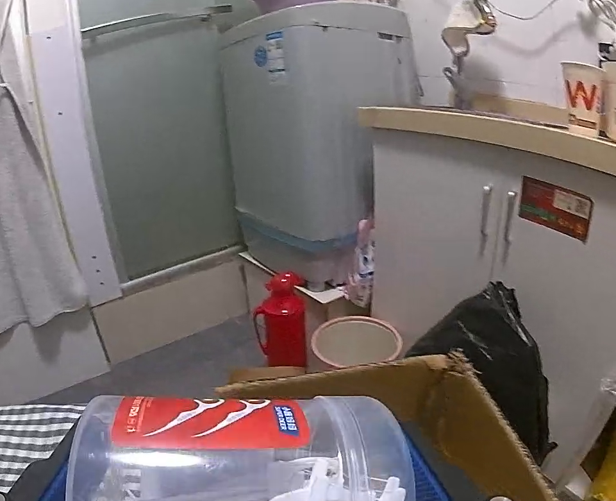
Input: What is the depth separation between the box at pixel x=473, y=416 and the spot at pixel x=358, y=101, the farther of the two? No need to be exact.
Output: 70 centimeters.
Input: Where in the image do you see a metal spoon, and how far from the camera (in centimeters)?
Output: The camera can't see the metal spoon from here.
